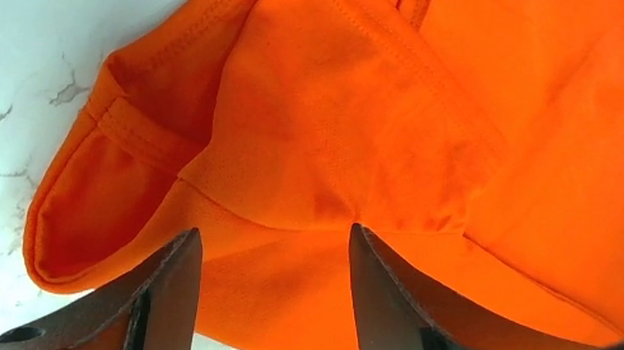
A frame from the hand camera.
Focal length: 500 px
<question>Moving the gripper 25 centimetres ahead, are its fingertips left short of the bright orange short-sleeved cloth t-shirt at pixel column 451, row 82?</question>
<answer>no</answer>
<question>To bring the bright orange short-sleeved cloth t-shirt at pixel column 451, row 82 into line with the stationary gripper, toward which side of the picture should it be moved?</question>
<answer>left</answer>
